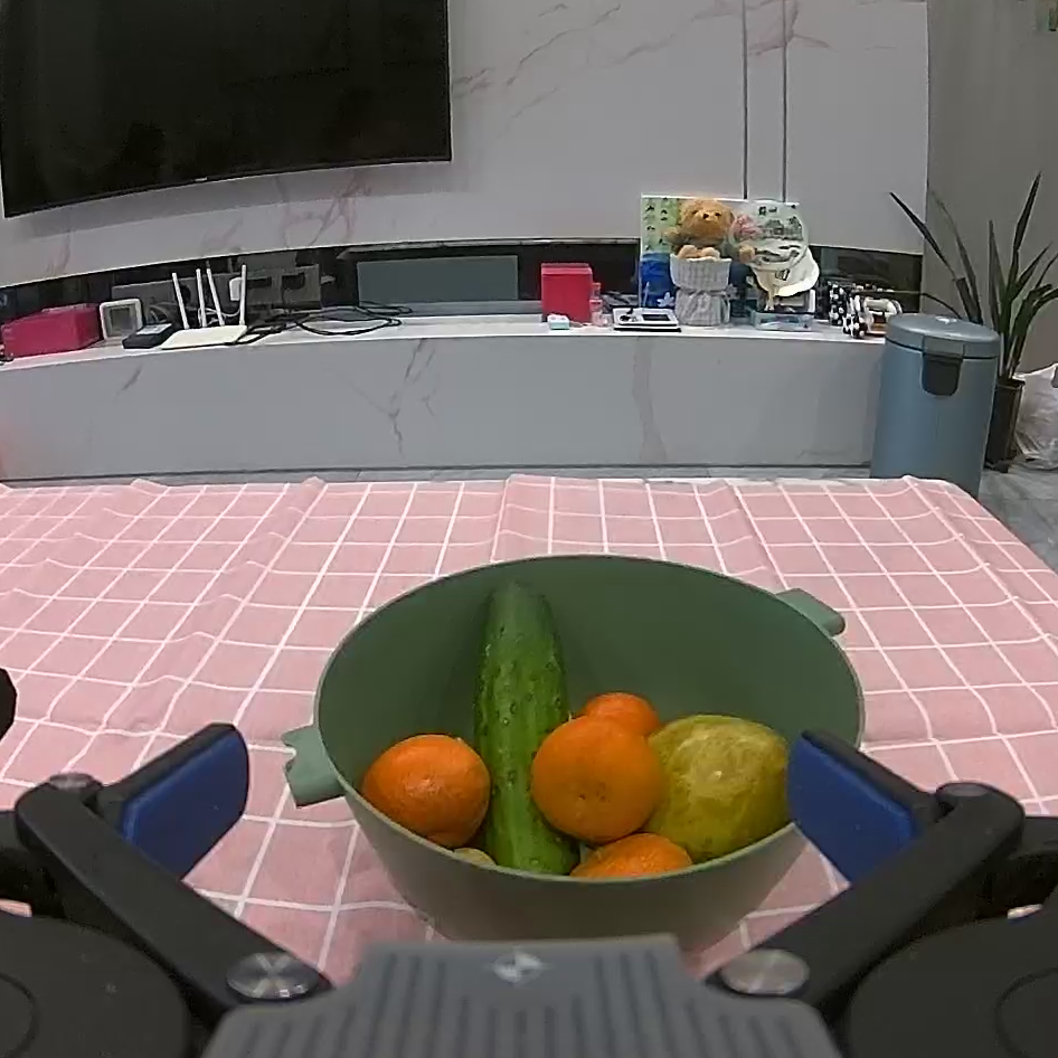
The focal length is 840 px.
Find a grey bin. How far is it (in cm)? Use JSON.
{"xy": [940, 364], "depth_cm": 140.9}
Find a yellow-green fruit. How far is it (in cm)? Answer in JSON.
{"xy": [723, 803], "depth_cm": 27.0}
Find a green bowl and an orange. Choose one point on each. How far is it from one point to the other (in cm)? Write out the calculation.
Green bowl: at (698, 641), depth ≈ 36.2 cm
Orange: at (431, 783), depth ≈ 27.5 cm
Offset across the image ≈ 11.4 cm
Depth offset = 36.2 − 27.5 = 8.7 cm
Distance = √(offset across the image² + depth offset²) = √(11.4² + 8.7²) = 14.3 cm
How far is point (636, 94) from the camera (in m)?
1.740
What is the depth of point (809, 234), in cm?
186.9
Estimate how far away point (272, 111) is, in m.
1.694
